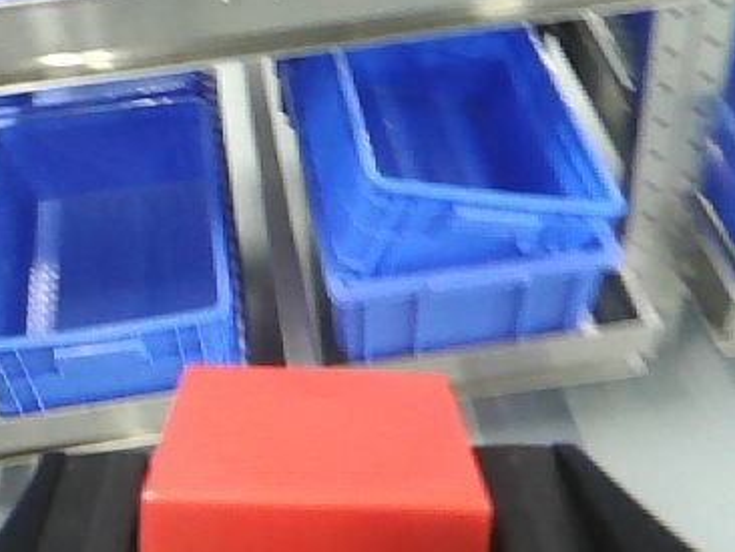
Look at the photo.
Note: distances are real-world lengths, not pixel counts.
Point (61, 257) and point (472, 364) sit about 0.62 metres from each other.
The range from the camera to point (61, 257) is 1.44 metres.
The image puts point (149, 392) at a depth of 1.28 metres.
Of the pair point (422, 284) and point (57, 175), the one farther out is point (57, 175).
